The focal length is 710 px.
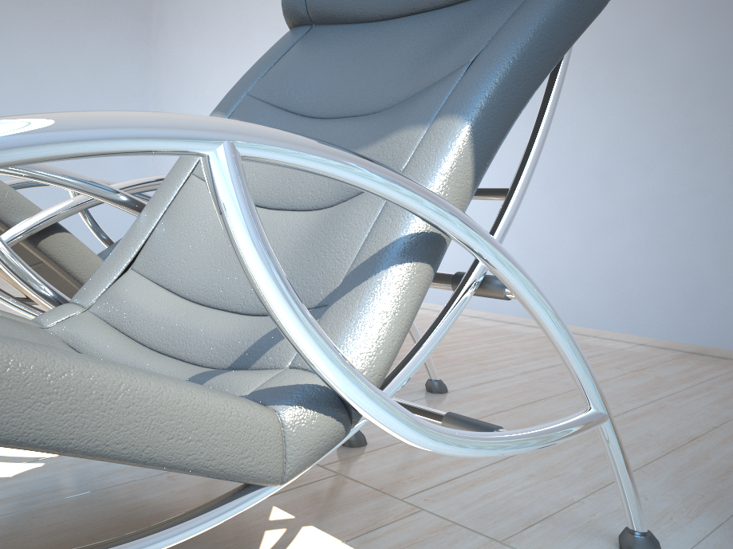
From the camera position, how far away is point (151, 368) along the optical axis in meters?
0.95

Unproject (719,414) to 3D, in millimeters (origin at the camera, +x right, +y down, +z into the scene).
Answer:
(1122, 446, 2231)

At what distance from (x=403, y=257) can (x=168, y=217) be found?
1.86ft

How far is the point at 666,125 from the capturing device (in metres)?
3.34

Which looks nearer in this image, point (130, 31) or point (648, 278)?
point (648, 278)

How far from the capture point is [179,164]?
1.30 metres

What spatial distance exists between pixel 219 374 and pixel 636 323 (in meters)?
3.03

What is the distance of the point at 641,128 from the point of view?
3.42 meters

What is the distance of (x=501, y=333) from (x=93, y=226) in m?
2.12

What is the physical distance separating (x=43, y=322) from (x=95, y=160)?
18.7 ft

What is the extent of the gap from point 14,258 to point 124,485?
1.87 feet

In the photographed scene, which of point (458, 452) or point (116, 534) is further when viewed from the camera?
point (116, 534)

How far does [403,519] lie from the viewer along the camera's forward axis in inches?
54.2

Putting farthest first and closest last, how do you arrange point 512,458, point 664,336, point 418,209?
point 664,336, point 512,458, point 418,209

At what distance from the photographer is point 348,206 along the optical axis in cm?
96

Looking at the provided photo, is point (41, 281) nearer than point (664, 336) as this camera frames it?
Yes

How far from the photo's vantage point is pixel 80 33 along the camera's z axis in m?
6.22

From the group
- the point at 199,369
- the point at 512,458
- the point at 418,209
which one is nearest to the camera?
the point at 418,209

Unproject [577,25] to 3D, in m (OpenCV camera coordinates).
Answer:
(0.30, -0.35, 1.00)

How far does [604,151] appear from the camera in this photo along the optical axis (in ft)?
11.7

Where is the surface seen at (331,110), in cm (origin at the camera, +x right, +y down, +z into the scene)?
(-6, -28, 122)

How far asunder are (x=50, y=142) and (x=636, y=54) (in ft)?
11.4

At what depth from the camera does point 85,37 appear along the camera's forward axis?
6.25 metres
